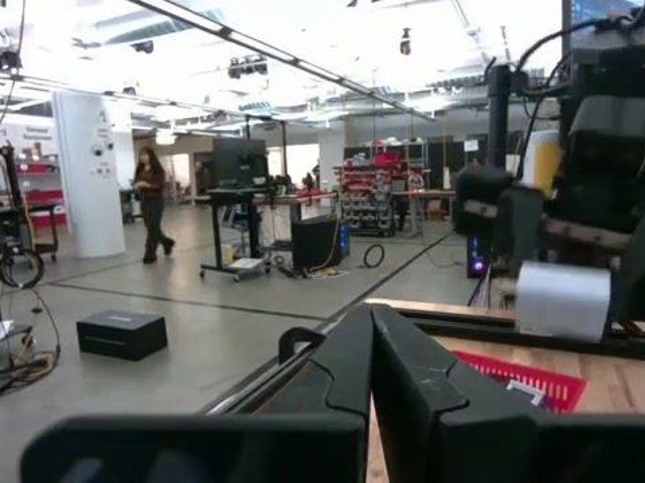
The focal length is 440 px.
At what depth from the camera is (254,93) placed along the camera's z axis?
224.08 inches

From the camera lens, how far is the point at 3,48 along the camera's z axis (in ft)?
15.77

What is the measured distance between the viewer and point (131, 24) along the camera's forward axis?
4659 mm

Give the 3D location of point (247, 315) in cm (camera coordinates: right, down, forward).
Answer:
(-57.8, 58.1, 339.0)

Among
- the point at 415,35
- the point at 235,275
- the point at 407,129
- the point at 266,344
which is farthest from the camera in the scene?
the point at 407,129

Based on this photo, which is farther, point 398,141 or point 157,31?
point 398,141

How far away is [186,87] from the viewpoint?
5629 mm

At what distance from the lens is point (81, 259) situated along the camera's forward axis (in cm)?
543.0

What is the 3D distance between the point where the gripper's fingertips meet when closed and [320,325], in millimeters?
3077

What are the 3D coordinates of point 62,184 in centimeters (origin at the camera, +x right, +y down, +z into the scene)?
(-306.2, -67.1, 514.7)

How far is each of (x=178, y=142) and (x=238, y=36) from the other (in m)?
1.93

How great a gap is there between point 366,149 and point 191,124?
2360 millimetres

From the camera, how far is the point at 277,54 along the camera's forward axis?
5.10 metres

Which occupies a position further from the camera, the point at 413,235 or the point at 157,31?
the point at 413,235

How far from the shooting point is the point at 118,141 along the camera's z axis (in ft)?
18.89

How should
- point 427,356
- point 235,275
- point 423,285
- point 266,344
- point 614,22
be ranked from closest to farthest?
point 427,356, point 614,22, point 266,344, point 423,285, point 235,275

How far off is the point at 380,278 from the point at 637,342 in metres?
3.61

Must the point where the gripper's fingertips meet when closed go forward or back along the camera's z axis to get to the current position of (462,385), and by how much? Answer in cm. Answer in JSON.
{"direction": "back", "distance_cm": 4.4}

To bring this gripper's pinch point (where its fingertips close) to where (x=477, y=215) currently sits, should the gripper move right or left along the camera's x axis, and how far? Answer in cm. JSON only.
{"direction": "right", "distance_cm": 11.0}

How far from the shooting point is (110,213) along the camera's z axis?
5408 millimetres

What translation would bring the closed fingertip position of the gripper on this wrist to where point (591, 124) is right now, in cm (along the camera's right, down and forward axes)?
(16.0, -9.5, 16.4)

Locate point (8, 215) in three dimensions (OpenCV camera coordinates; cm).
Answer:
(-218.2, -18.1, 303.7)

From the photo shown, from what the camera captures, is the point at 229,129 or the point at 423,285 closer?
the point at 423,285

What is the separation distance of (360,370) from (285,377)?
1.821 feet

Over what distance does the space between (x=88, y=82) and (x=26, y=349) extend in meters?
3.78

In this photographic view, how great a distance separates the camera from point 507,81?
1.09 m

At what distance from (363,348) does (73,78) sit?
6363 millimetres
